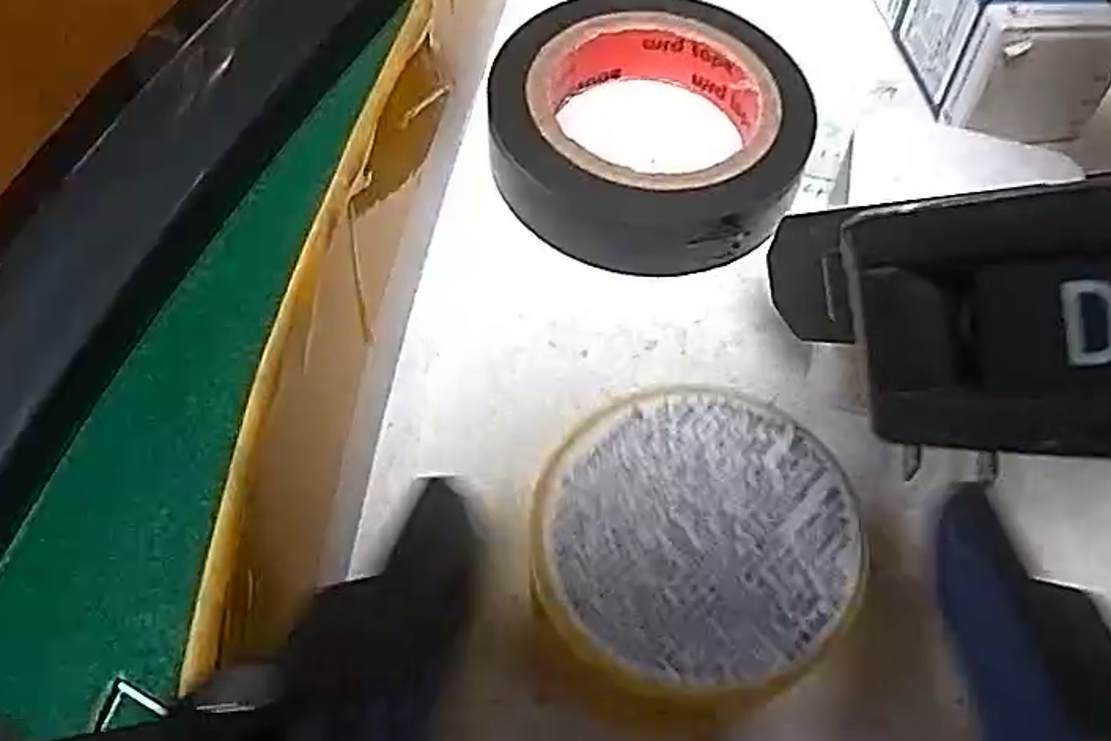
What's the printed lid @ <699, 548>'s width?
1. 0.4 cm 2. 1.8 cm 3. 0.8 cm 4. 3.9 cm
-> 4
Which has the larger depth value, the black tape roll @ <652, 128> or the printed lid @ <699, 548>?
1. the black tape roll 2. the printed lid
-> 1
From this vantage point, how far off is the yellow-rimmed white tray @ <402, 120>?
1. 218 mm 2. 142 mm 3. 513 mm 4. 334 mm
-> 2
